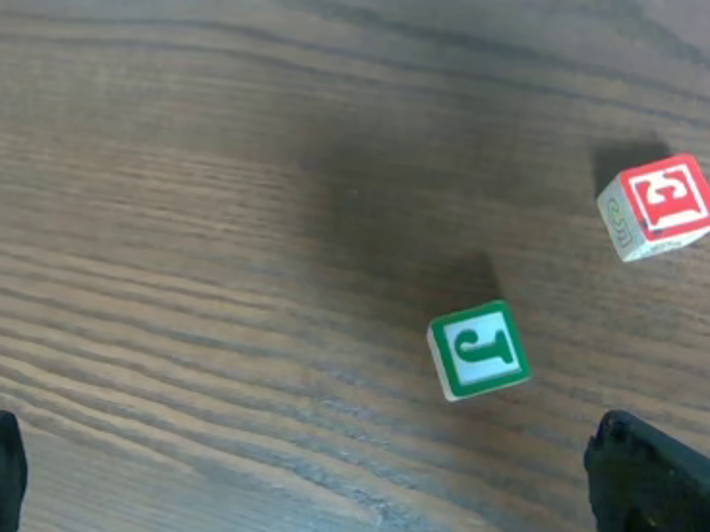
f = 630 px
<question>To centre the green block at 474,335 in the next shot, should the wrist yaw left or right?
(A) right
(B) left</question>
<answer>A</answer>
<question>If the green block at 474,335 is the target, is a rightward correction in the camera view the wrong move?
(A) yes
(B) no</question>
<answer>B</answer>
